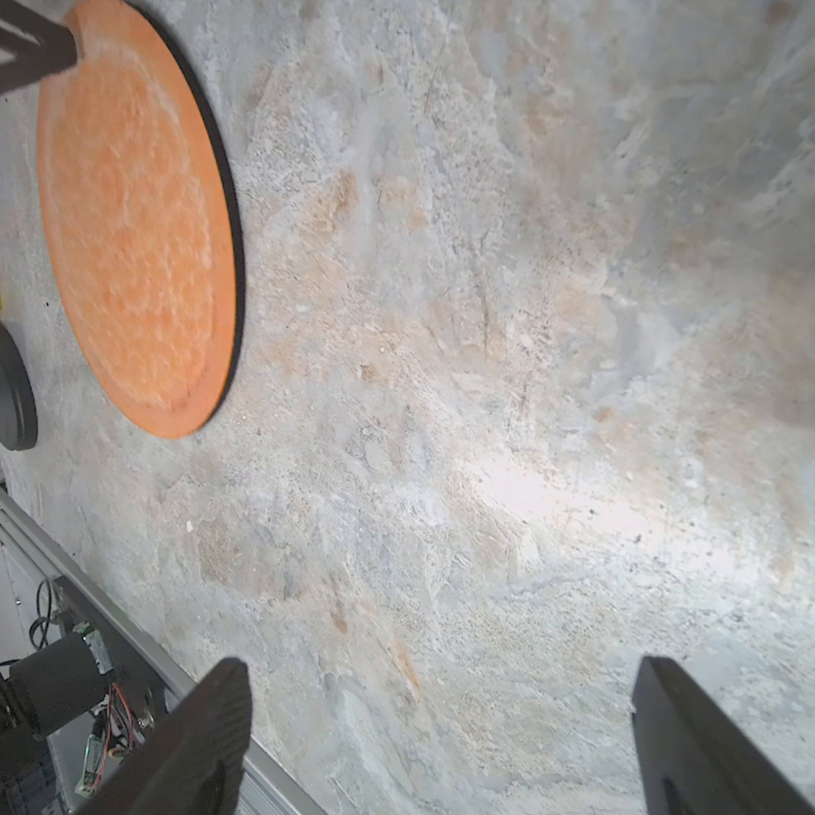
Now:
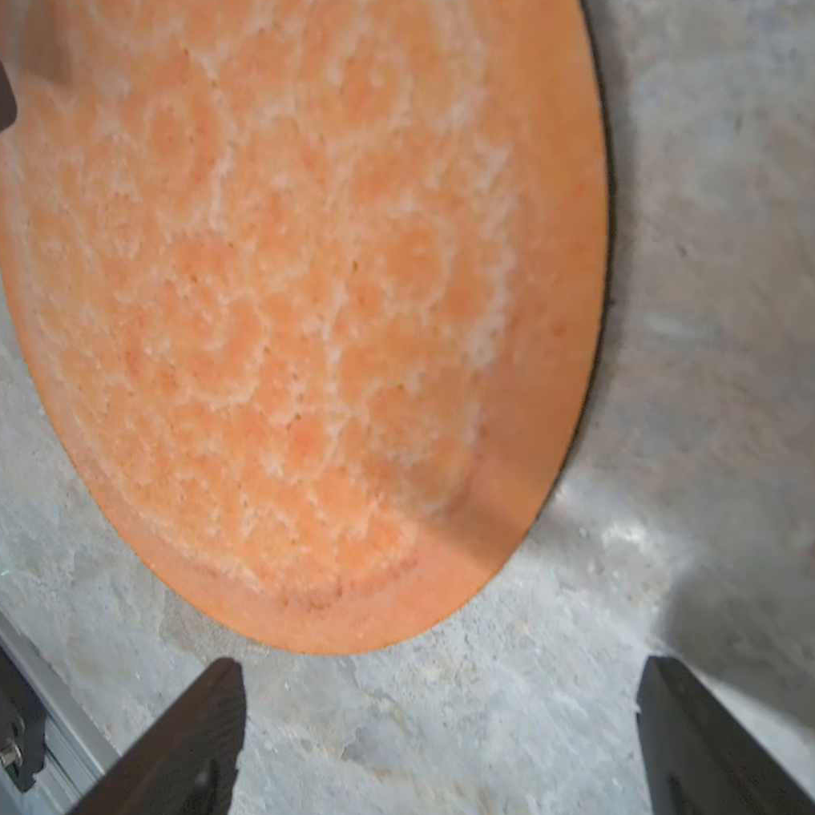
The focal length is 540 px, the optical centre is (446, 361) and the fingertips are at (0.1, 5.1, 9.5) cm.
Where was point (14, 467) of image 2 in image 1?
[122, 511]
